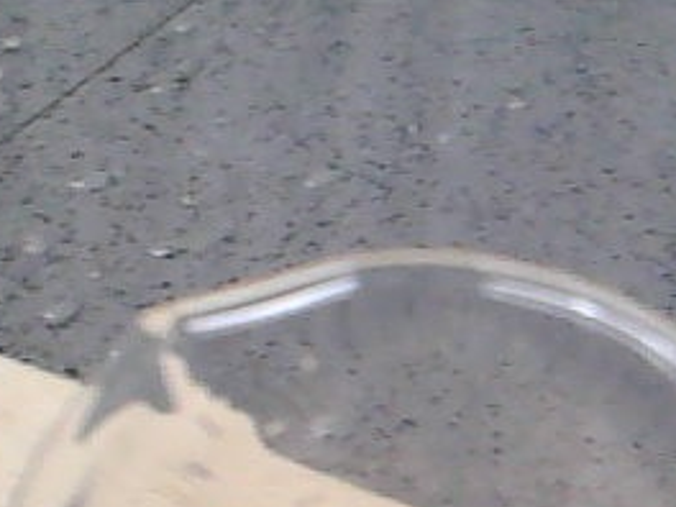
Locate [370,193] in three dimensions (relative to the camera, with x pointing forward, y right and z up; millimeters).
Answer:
(303, 8, 14)

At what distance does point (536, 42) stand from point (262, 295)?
11.44 inches

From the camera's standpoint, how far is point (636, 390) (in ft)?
0.34

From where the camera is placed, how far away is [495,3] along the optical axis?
0.39m

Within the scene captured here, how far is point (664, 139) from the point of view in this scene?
335mm

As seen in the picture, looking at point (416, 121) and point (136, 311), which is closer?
point (136, 311)

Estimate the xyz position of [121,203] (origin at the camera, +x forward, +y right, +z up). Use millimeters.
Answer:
(291, -49, 11)

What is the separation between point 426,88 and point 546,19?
0.06m

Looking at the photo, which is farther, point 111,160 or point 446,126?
point 446,126

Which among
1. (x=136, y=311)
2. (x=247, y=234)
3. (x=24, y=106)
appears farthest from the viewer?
(x=24, y=106)

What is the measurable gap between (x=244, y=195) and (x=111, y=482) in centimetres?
20.7

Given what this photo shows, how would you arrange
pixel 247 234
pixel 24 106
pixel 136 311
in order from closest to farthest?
pixel 136 311, pixel 247 234, pixel 24 106

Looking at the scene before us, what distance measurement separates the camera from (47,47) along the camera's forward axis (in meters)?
0.35

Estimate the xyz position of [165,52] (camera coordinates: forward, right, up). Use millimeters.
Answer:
(349, -46, 54)

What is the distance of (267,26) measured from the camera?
14.45 inches

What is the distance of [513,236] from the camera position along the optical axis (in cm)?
29.3

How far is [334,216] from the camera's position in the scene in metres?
0.29

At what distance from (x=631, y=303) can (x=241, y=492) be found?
16.9cm

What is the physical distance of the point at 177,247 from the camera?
279 millimetres

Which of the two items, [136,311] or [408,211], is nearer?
[136,311]

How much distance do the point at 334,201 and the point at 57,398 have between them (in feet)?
0.35

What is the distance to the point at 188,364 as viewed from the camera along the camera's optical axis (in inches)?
4.06
